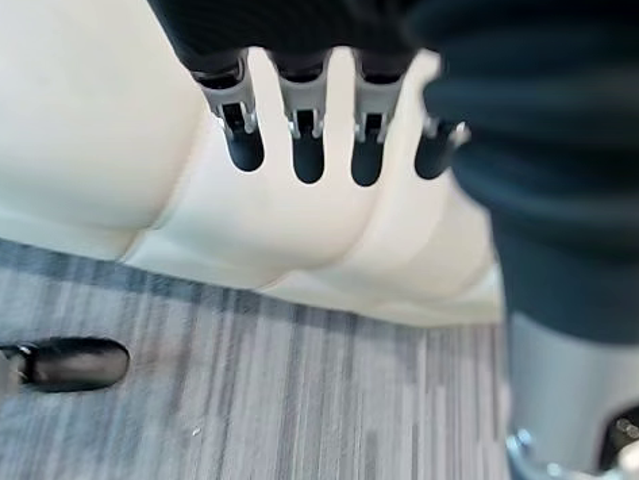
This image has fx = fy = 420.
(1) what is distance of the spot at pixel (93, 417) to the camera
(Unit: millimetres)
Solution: 622 mm
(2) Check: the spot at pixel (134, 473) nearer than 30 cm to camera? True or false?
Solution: false
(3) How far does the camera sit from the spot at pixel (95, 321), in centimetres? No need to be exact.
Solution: 63 cm
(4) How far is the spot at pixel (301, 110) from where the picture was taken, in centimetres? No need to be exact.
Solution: 16 cm
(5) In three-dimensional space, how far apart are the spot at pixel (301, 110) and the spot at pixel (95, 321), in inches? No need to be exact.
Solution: 23 in
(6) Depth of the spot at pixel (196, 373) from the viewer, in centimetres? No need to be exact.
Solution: 69 cm
